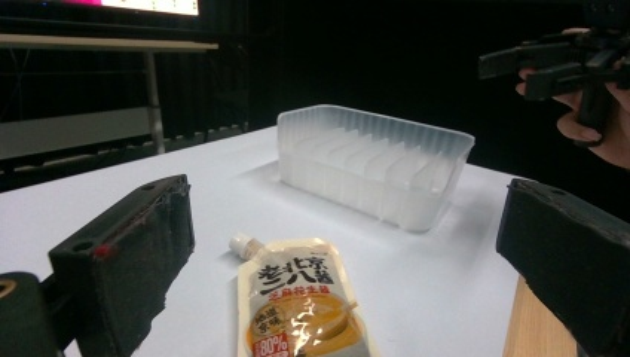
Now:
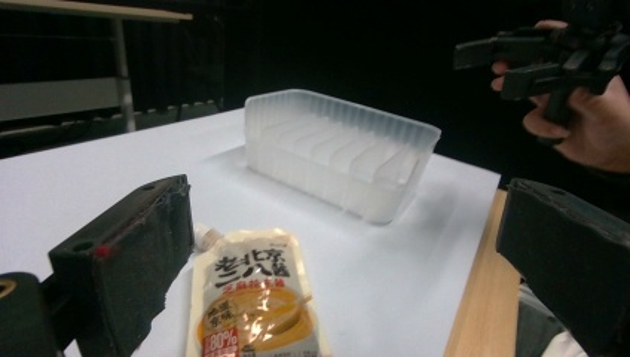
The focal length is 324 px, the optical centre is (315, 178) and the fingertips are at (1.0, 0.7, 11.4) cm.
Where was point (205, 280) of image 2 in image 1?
[250, 287]
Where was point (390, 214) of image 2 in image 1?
[427, 223]
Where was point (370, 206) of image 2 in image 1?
[407, 214]
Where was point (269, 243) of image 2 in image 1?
[310, 251]
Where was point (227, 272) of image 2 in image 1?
[271, 280]
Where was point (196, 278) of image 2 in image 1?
[241, 286]
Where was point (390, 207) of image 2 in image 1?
[426, 216]
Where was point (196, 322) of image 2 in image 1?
[245, 328]
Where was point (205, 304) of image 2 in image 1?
[252, 310]
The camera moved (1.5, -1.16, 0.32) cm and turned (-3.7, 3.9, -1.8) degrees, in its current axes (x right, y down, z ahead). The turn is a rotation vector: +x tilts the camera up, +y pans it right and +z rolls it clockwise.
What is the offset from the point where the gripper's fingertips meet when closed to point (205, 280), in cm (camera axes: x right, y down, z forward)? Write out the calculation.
Match in image 1: (250, 287)
Lens distortion: small
With the camera's turn undone = (250, 287) rotated by (3.7, -3.9, 1.8) degrees = (225, 263)
Shift in x = 225 - 205 = 20 px
Pixels from centre = 225 - 315 = -90 px
Depth = (focal length * move right - pixels from centre * move ahead) / shift = (324 * 1.5 - (-90) * 0.32) / 20 = (486 - (-28.8)) / 20 = 514.8 / 20 = 25.7 cm
Right of the camera = (x - centre x) * depth / focal length = (205 - 315) * 25.7 / 324 = -8.7 cm
Down from the camera = (y - centre y) * depth / focal length = (280 - 178) * 25.7 / 324 = 8.1 cm
From the fingertips = (right, down, depth) - fingertips = (-8.7, 8.1, 25.7) - (1.0, 0.7, 11.4) = (-9.7, 7.4, 14.3) cm
Would closing now pinch that exact spot? no
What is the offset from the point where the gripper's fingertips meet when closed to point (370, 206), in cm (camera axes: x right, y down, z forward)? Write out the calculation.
Match in image 1: (407, 214)
Lens distortion: small, but the shift is too small to rely on once the turn is undone
Estimated depth: about 35.8 cm
Right of the camera = (x - centre x) * depth / focal length = (370 - 315) * 35.8 / 324 = 6.1 cm
Down from the camera = (y - centre y) * depth / focal length = (206 - 178) * 35.8 / 324 = 3.1 cm
From the fingertips = (right, down, depth) - fingertips = (6.1, 3.1, 35.8) - (1.0, 0.7, 11.4) = (5.1, 2.4, 24.4) cm
Would closing now pinch that exact spot? no
